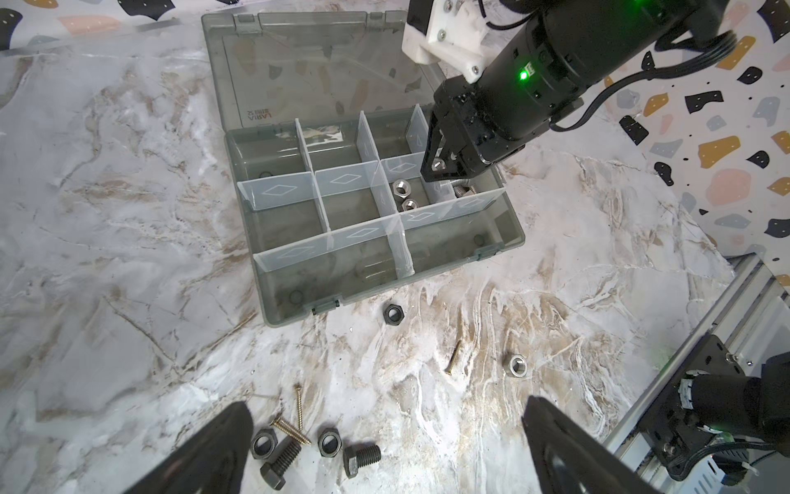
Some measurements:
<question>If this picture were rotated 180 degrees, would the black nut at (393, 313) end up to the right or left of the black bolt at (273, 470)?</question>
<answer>Left.</answer>
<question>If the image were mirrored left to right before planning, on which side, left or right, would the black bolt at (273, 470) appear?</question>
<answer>Right.</answer>
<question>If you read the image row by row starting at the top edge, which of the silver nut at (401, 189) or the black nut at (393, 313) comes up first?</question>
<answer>The silver nut.</answer>
